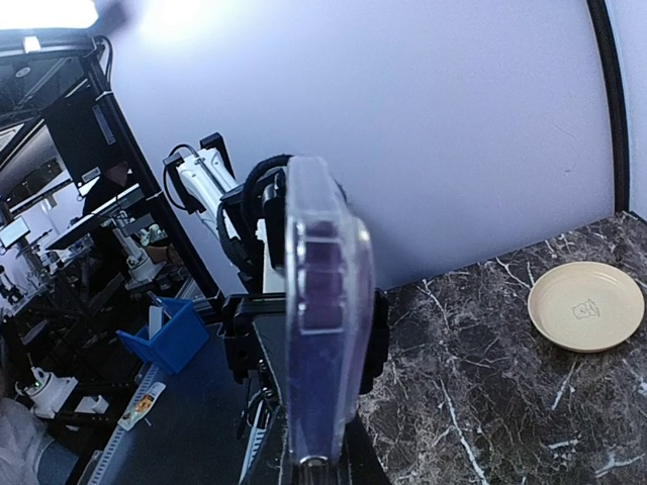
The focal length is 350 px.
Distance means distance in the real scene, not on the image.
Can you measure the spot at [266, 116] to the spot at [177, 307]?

That's roughly 0.488 metres.

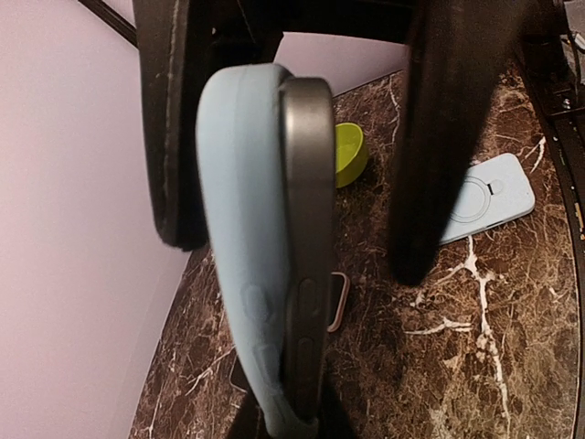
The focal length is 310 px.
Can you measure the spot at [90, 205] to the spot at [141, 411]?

That's roughly 0.448 metres.

